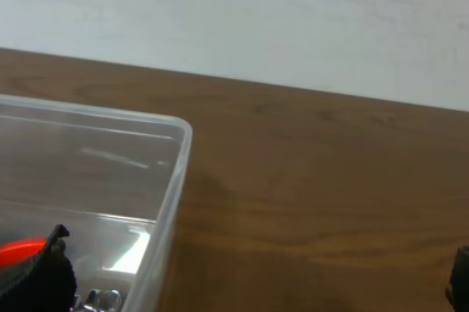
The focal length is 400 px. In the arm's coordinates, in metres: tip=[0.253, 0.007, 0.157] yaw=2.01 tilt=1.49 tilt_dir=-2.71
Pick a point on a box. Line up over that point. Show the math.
Box: pixel (31, 162)
Spot straight below the gripper: below the image
Offset right in the image ~ -0.172 m
Offset up in the image ~ 0.194 m
Image right, in the arm's axes = (cos(yaw), sin(yaw)) = (cos(2.01), sin(2.01)) = (-0.425, 0.905)
Image up, in the arm's axes = (-sin(yaw), cos(yaw)) = (-0.905, -0.425)
Move = offset right * image right + offset up * image up = -0.172 * (-0.425, 0.905) + 0.194 * (-0.905, -0.425) = (-0.102, -0.238) m
Target = tip + move = (0.253, 0.007) + (-0.102, -0.238) = (0.151, -0.231) m
Length of the move = sqrt((-0.102)**2 + (-0.238)**2) = 0.259 m
Lined up before the move (within 0.02 m)? 0.259 >= 0.02, so no
